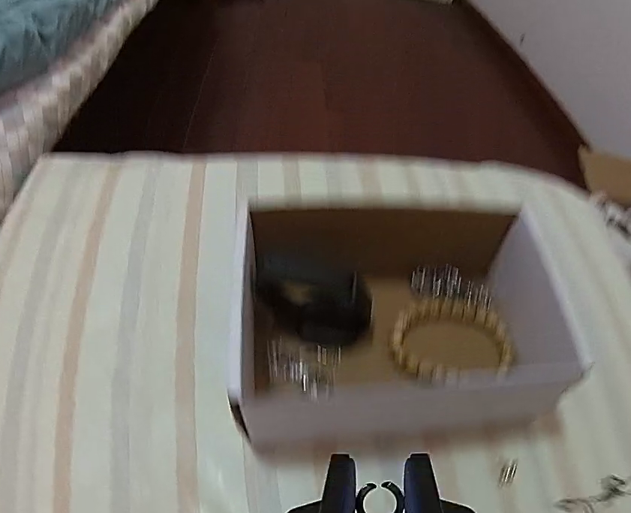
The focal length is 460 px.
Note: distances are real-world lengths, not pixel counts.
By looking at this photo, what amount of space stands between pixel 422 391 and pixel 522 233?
14.0 cm

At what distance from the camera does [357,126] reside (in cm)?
124.1

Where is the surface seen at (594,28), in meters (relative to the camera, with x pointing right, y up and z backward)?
(0.780, 0.730, -1.072)

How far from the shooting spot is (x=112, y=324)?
11.59 inches

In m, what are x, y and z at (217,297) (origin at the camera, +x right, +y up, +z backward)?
(-0.067, -0.027, -0.311)

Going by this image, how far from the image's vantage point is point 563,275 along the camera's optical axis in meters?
0.339

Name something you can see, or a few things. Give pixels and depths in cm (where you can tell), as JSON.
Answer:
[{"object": "gold bangle", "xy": [452, 336]}, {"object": "striped table", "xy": [88, 363], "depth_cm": 27.4}, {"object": "white cardboard box", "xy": [411, 393], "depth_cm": 19.9}, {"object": "thin silver chain", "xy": [613, 487]}, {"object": "small black open ring", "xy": [377, 503]}]

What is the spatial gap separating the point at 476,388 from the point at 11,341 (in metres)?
0.314

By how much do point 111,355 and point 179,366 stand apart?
0.164 ft

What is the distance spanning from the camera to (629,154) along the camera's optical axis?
3.230ft

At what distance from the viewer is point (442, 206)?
0.278 meters

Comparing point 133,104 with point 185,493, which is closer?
point 185,493

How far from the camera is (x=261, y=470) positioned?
236 mm

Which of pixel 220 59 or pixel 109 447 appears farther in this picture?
pixel 220 59

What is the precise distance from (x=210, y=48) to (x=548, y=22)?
3.907 ft

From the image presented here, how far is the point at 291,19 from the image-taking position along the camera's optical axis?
1.780 m

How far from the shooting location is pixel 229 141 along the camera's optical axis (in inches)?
45.99

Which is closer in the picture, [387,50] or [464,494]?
[464,494]
